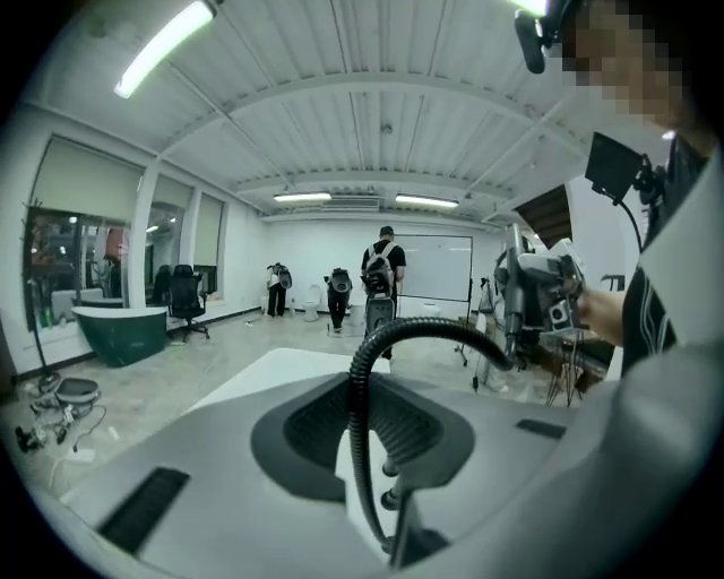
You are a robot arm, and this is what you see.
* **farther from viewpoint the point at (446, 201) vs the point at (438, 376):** point at (446, 201)
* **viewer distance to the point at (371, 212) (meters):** 3.44
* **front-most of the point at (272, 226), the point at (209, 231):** point at (209, 231)
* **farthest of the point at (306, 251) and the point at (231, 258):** point at (306, 251)
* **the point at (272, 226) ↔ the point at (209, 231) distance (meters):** 1.66
